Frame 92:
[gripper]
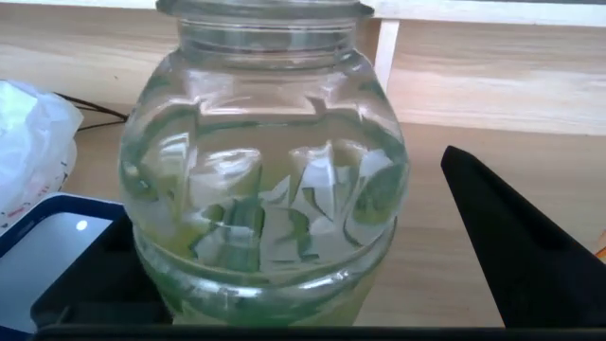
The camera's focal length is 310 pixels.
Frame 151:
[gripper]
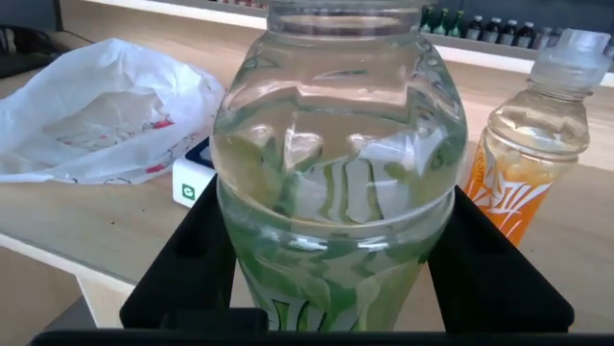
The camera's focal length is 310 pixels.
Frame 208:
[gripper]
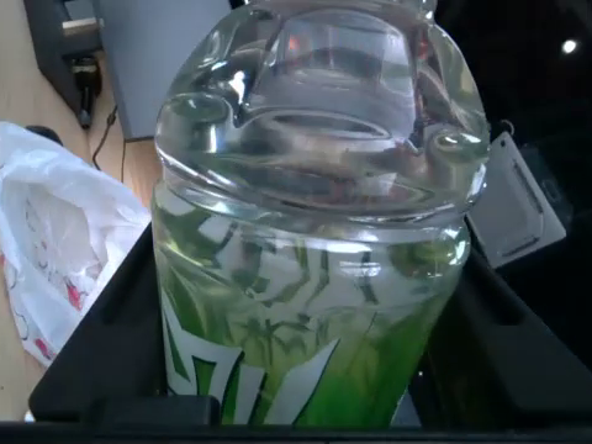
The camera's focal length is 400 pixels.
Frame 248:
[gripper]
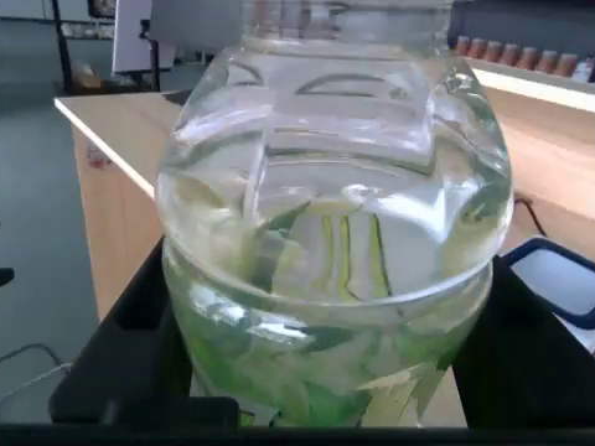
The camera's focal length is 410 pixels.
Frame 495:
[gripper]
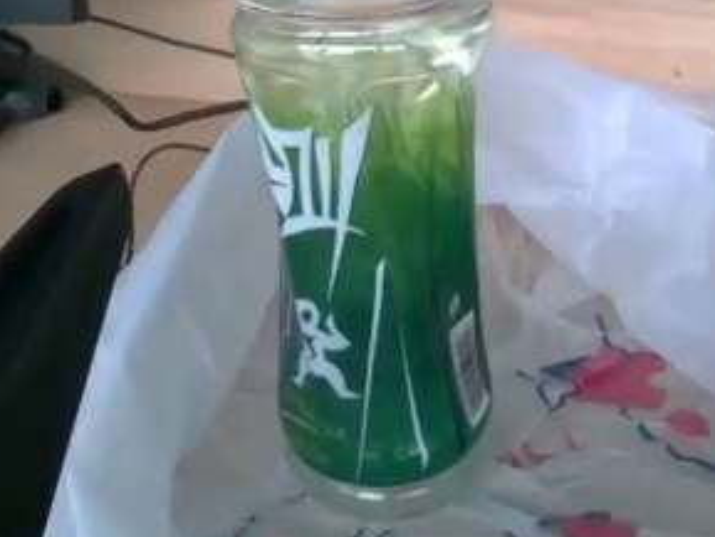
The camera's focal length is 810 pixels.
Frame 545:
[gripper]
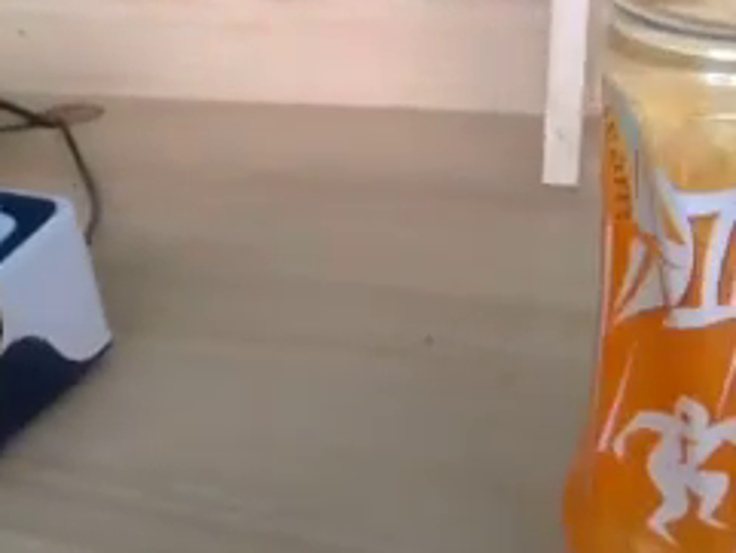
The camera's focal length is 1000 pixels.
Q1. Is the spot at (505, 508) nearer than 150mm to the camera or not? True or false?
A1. false

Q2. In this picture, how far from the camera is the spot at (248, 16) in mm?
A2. 653

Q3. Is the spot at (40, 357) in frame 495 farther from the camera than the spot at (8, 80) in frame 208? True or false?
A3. false

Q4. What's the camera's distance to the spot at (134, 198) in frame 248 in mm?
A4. 1006

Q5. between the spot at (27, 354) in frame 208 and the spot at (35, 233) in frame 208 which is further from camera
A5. spot at (35, 233) in frame 208

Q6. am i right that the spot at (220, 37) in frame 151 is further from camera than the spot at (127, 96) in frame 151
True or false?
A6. true

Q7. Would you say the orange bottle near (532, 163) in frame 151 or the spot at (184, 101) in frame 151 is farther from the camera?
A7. spot at (184, 101) in frame 151

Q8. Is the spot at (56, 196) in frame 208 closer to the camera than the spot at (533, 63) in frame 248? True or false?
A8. true

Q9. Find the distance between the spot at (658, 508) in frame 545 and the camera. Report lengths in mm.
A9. 239

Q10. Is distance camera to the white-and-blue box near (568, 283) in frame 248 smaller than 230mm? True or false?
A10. false

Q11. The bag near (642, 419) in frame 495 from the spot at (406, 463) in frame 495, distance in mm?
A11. 101

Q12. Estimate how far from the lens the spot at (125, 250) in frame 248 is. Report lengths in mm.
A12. 1070

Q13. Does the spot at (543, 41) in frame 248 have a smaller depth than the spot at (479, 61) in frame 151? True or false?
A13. false

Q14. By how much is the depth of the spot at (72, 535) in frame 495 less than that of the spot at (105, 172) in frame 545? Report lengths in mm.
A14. 384

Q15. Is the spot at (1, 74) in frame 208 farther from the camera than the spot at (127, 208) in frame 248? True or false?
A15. false

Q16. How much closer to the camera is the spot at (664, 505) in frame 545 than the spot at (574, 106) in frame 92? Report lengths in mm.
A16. 178

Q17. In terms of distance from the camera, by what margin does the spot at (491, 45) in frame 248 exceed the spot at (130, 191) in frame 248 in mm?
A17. 767

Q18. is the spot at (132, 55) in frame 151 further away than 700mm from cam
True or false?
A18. false

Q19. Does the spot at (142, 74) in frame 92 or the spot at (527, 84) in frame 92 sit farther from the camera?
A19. spot at (142, 74) in frame 92

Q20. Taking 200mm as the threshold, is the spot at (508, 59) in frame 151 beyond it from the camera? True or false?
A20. true

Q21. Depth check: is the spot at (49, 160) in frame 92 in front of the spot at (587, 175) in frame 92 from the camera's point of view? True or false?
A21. true

